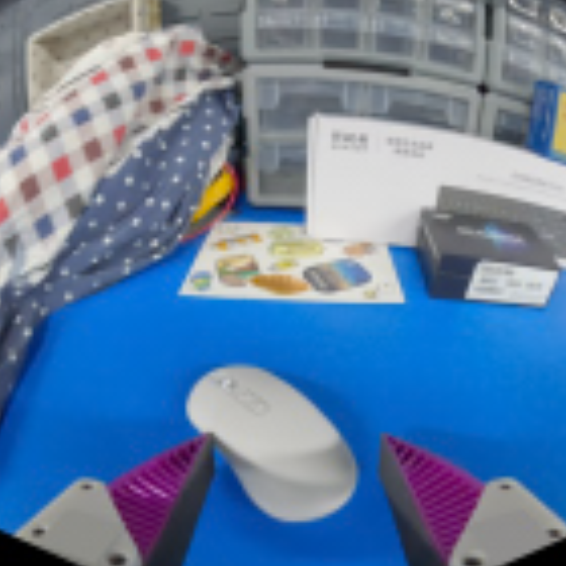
What's the 3D distance the spot at (519, 159) to the spot at (50, 276), in centimeters? Leave out the unit.

49.6

Between the spot at (519, 159) and the spot at (329, 99), which is at greater depth?

spot at (329, 99)

Please tell me whether the spot at (422, 22) or the spot at (535, 515) is farther from the camera.

spot at (422, 22)

what is distance of the spot at (50, 276) to the camera
(in centimeters) Leave out the unit.

28.6

what depth is the spot at (515, 54) at
(in centimeters) Leave out the unit.

27.9

What is the Euclidean distance between the spot at (46, 268) and the spot at (535, 515), in centimeters? Leave out the unit.

37.2

